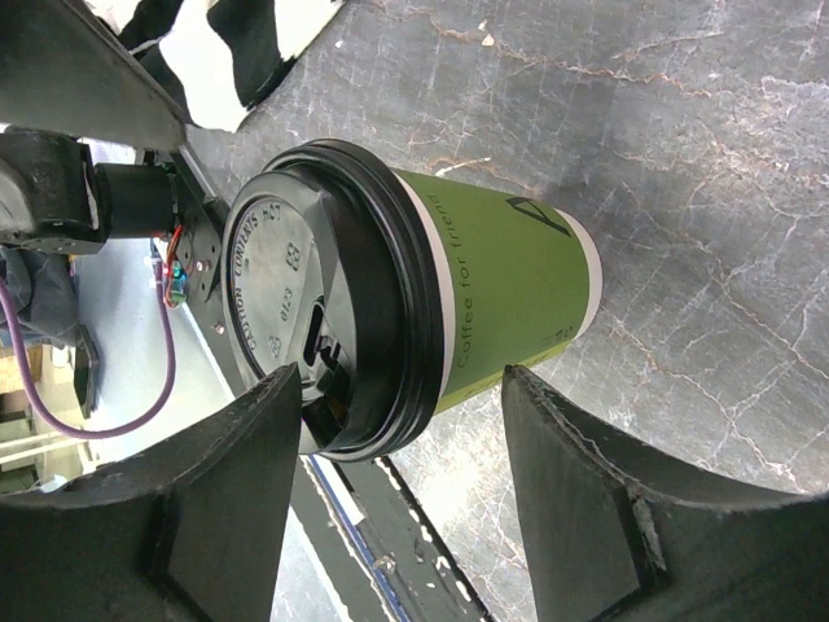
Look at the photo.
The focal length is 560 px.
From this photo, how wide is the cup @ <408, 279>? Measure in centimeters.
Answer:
10.5 cm
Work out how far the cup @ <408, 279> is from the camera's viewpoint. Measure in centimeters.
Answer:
13.1 cm
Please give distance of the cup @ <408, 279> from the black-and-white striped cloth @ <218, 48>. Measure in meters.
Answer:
0.335 m
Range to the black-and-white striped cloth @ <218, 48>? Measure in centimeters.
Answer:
38.5 cm
